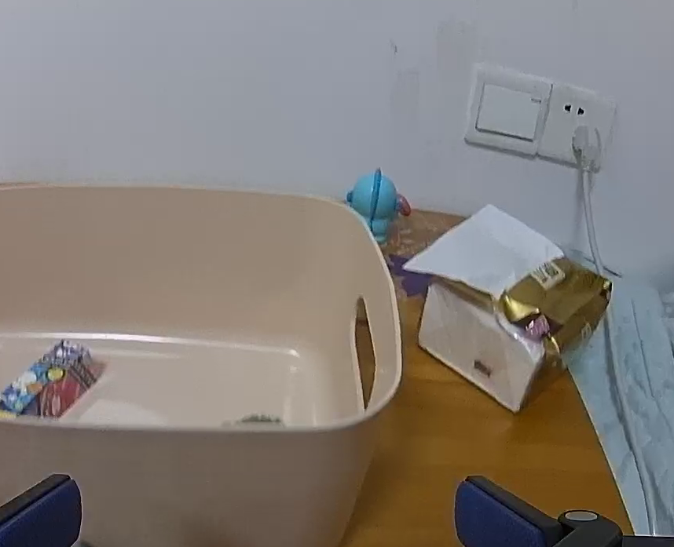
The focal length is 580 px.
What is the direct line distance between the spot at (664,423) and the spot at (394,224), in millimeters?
335mm
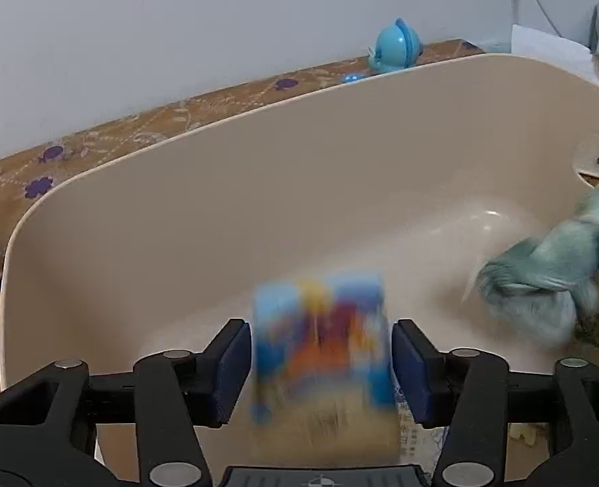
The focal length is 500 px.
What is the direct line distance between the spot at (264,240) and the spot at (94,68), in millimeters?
298mm
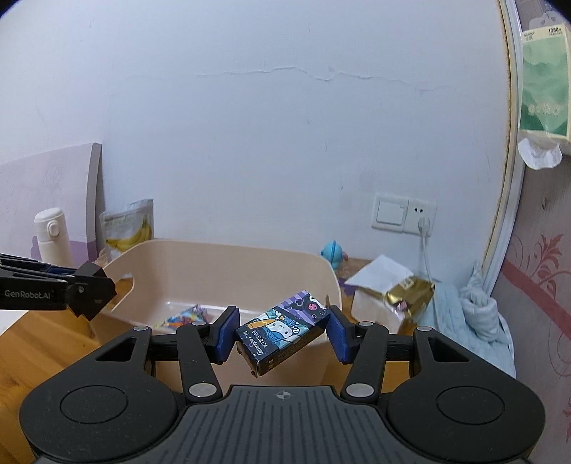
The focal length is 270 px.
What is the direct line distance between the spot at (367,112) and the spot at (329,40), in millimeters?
205mm
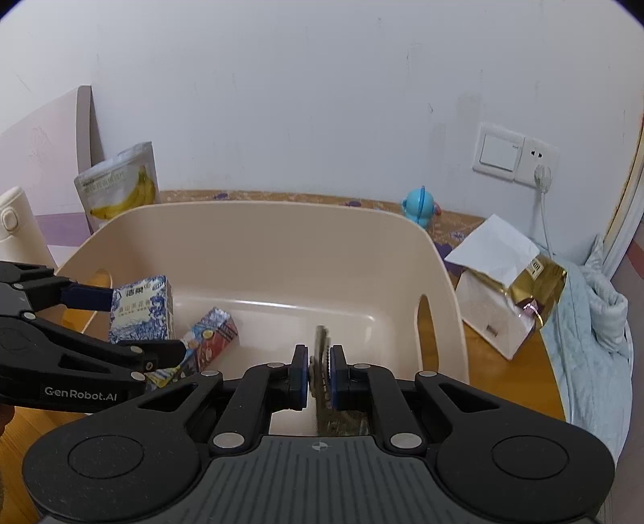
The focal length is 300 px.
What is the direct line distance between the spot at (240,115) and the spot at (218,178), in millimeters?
137mm
